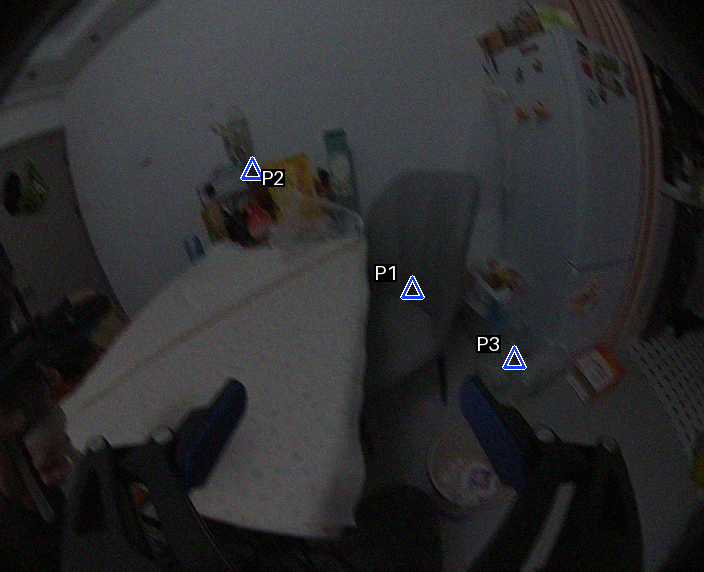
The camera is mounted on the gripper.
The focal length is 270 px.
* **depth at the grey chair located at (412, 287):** 95.9 cm.
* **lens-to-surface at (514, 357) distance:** 99.9 cm.
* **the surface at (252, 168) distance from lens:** 104.8 cm.
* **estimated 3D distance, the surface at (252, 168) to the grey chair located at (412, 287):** 86.4 cm.
